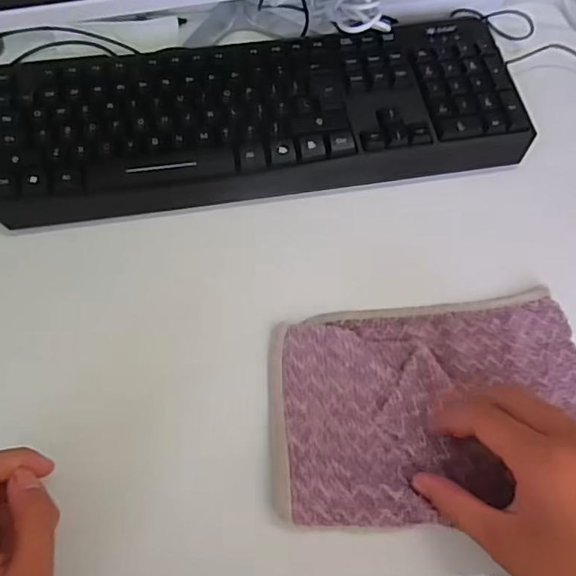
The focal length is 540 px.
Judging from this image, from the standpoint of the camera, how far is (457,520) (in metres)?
0.303

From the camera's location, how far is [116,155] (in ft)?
1.330

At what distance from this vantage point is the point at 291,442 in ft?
1.106

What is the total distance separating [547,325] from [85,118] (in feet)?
1.229

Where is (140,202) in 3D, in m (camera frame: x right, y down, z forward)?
(-0.114, -0.066, 0.408)

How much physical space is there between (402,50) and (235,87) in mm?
150

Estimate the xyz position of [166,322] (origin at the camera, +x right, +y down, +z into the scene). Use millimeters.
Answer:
(-91, 26, 405)

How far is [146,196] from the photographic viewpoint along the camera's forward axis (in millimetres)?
408

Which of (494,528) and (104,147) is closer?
(494,528)

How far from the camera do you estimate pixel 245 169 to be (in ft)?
1.362

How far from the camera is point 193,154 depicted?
411 mm

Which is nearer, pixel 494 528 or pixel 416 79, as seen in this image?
pixel 494 528

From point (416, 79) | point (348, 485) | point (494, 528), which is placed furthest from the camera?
point (416, 79)

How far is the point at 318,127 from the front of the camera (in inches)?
16.85

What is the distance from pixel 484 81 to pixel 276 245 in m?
0.226

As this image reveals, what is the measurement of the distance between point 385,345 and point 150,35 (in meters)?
0.360

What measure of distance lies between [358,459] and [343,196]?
0.195 metres

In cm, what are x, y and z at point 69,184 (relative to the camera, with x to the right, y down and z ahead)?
(-16.6, -7.9, 39.7)

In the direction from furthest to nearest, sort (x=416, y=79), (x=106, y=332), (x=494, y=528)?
1. (x=416, y=79)
2. (x=106, y=332)
3. (x=494, y=528)

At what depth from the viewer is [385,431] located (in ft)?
1.131

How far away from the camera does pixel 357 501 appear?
319 millimetres

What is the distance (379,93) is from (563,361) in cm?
24.4

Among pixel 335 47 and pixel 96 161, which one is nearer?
pixel 96 161
